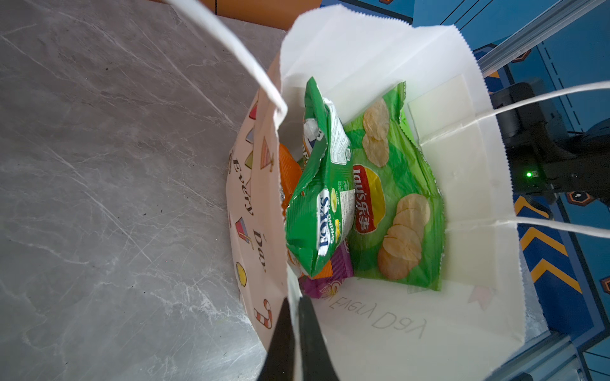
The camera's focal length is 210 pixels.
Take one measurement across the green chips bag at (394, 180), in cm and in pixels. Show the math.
Physical size ≈ 17.0 cm
Opposite edges: (392, 89), (397, 281)
Apparent size = sqrt((397 - 392)^2 + (281 - 89)^2) = 192 px
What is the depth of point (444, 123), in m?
0.201
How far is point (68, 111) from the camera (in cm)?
29.3
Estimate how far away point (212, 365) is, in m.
0.281
